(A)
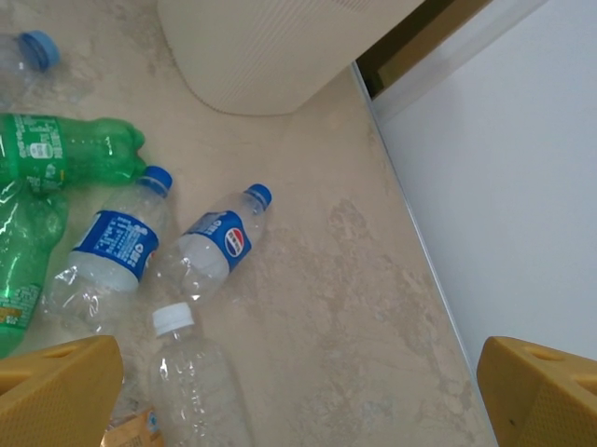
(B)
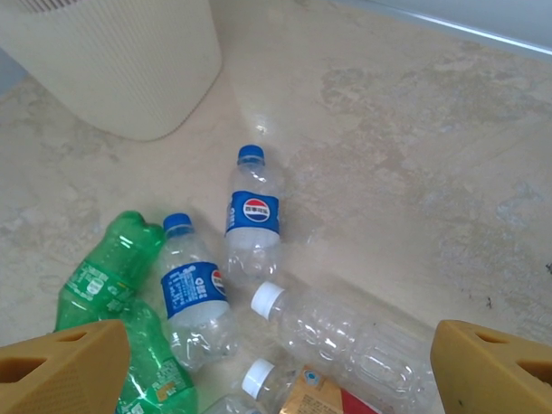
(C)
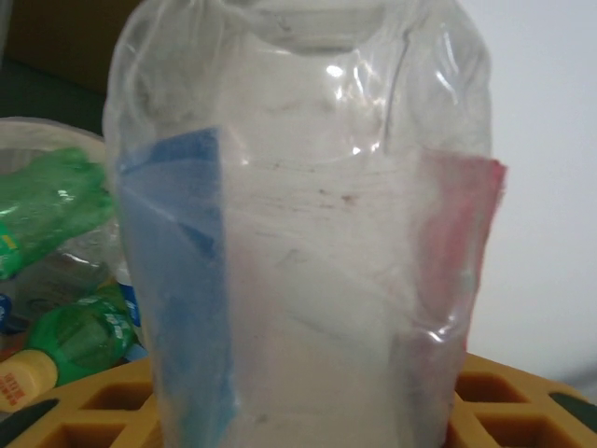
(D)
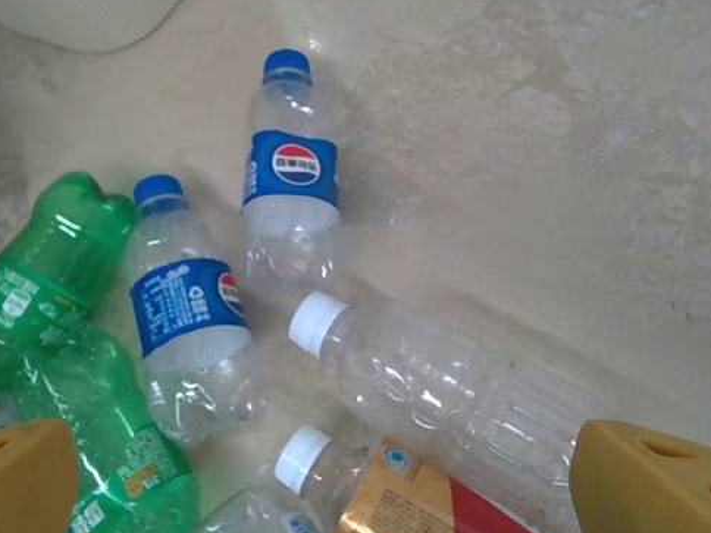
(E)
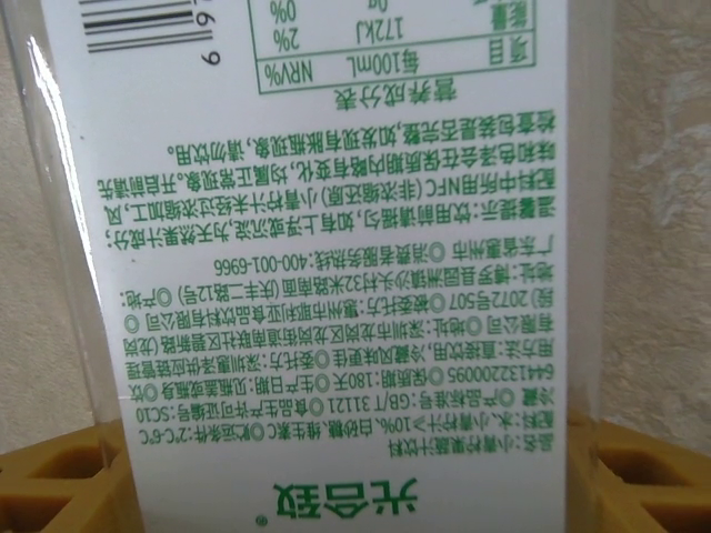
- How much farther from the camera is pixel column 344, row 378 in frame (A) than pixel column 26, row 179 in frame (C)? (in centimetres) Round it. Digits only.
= 19
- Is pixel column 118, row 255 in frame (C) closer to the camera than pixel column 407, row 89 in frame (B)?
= yes
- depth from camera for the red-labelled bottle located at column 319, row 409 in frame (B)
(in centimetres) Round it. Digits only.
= 26
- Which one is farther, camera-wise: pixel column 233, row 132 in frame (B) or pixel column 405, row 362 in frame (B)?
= pixel column 233, row 132 in frame (B)
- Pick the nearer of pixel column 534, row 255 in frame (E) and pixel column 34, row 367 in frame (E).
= pixel column 534, row 255 in frame (E)
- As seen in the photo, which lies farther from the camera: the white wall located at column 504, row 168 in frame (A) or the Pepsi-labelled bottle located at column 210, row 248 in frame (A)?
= white wall
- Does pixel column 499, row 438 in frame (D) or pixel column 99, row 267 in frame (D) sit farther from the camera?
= pixel column 99, row 267 in frame (D)
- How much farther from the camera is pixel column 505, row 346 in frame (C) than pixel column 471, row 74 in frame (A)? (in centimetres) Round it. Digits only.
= 14
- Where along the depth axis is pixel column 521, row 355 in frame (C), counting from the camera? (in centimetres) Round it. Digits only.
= 81
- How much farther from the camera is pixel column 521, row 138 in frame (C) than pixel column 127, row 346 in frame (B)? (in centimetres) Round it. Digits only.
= 40
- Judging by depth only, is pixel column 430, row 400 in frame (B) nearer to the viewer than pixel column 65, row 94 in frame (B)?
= yes
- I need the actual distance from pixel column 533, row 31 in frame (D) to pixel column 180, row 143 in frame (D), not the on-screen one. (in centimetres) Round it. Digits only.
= 25
